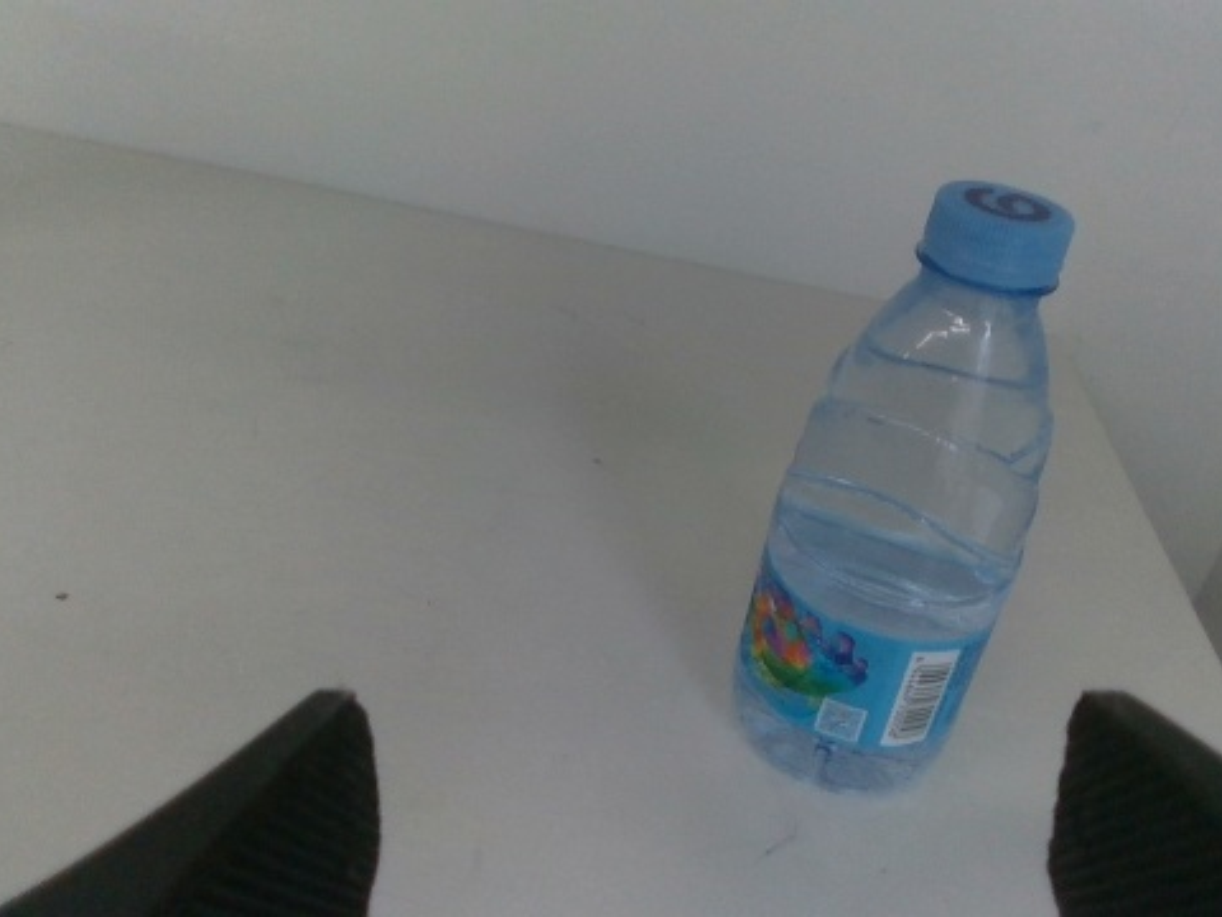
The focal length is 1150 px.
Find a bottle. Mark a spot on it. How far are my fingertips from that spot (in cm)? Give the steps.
Where the fingertips would meet: pixel (728, 763), depth ≈ 11.9 cm
Bottle: pixel (905, 508), depth ≈ 26.6 cm
Forward = object depth - fingertip depth = 26.6 - 11.9 = 14.7 cm
Right of the fingertips ≈ 4.9 cm
Down from the fingertips ≈ -2.0 cm
Straight-line distance = √(forward² + right² + down²) = √(14.7² + 4.9² + (-2.0)²) = 15.6 cm
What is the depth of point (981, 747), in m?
0.34
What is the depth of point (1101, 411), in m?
0.65
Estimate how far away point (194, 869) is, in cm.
8.0
